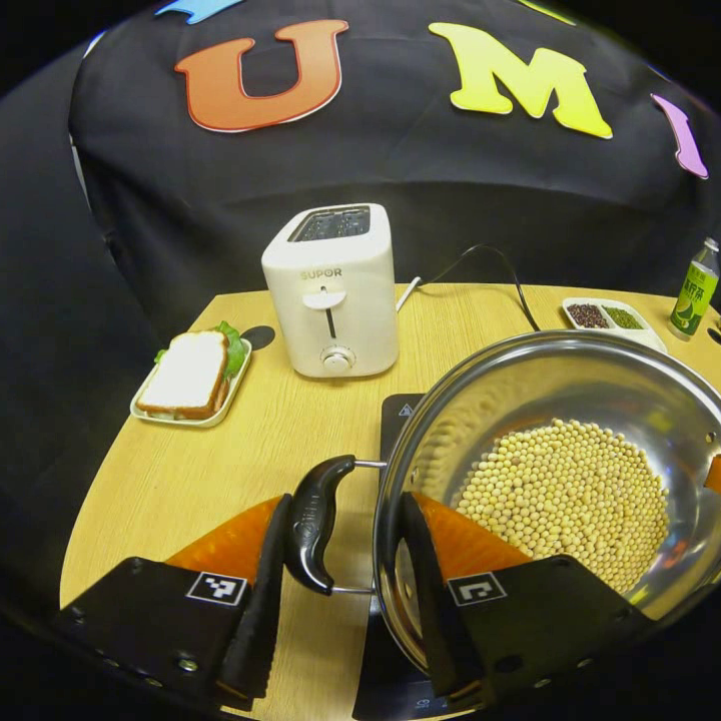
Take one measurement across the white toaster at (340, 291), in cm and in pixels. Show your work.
Actual size ≈ 11.2 cm
Endpoints: (273, 299), (393, 285)
Apparent size = sqrt((393 - 273)^2 + (299 - 285)^2) = 121 px
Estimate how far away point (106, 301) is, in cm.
48.8
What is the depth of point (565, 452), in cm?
19.5
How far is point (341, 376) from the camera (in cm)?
34.9
